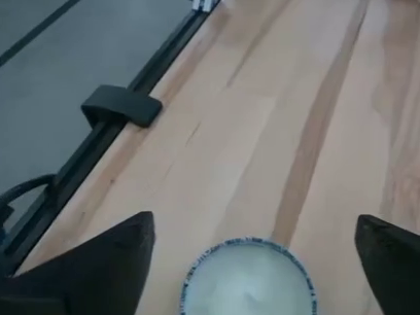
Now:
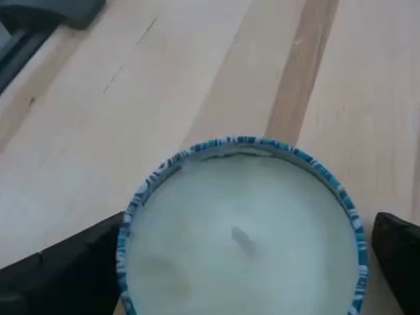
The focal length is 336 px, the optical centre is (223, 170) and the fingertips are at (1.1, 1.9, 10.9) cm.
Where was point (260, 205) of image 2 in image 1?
[262, 280]
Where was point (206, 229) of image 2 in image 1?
[230, 291]
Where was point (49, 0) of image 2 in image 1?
[121, 105]
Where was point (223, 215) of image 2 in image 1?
[240, 283]
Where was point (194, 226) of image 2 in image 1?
[223, 289]
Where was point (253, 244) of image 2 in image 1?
[257, 302]
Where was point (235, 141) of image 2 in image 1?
[250, 240]
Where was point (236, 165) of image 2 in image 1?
[250, 251]
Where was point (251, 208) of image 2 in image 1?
[257, 281]
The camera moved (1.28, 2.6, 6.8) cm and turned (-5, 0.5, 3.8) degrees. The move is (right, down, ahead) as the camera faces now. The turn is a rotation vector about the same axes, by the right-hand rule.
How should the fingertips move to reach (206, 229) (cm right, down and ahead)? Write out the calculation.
Same point in image 1: (230, 291)
Lens distortion: small
Corrected for the turn = (230, 291) rotated by (5, -0.5, -3.8) degrees = (234, 258)
Parallax in y = 258 - 229 = 29 px
Pixels from centre = 258 - 170 = 88 px
Depth = (focal length * move down - pixels from centre * move ahead) / parallax = (336 * 2.6 - 88 * 6.8) / 29 = (873.6 - 598.4) / 29 = 275.2 / 29 = 9.5 cm
Right of the camera = (x - centre x) * depth / focal length = (206 - 223) * 9.5 / 336 = -0.5 cm
Down from the camera = (y - centre y) * depth / focal length = (229 - 170) * 9.5 / 336 = 1.7 cm
Offset = (right, down, depth) - fingertips = (-0.5, 1.7, 9.5) - (1.1, 1.9, 10.9) = (-1.6, -0.2, -1.4) cm
If I closed now, would that point be between the fingertips? yes
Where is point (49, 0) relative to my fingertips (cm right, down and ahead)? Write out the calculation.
Same point in image 1: (121, 105)
Lens distortion: small
Corrected for the turn = (121, 105) rotated by (5, -0.5, -3.8) degrees = (111, 81)
Parallax in y = 81 - 0 = 81 px
Pixels from centre = 81 - 170 = -89 px
Depth = (focal length * move down - pixels from centre * move ahead) / parallax = (336 * 2.6 - (-89) * 6.8) / 81 = (873.6 - (-605.2)) / 81 = 1478.8 / 81 = 18.3 cm
Right of the camera = (x - centre x) * depth / focal length = (49 - 223) * 18.3 / 336 = -9.5 cm
Down from the camera = (y - centre y) * depth / focal length = (0 - 170) * 18.3 / 336 = -9.3 cm
Offset = (right, down, depth) - fingertips = (-9.5, -9.3, 18.3) - (1.1, 1.9, 10.9) = (-10.6, -11.2, 7.4) cm
If I closed now, would that point be between the fingertips? no
